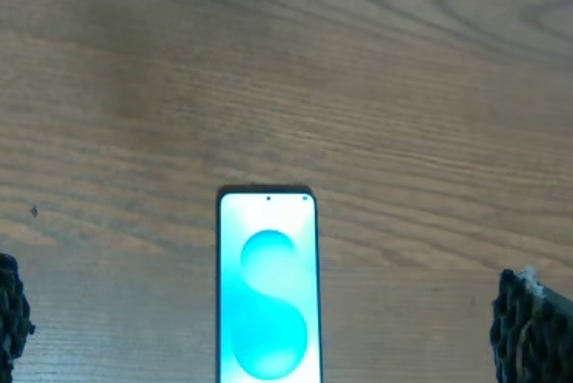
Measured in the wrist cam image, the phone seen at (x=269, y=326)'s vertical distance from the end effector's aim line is 20.5cm down.
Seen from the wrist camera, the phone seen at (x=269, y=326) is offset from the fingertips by 0.3cm to the right.
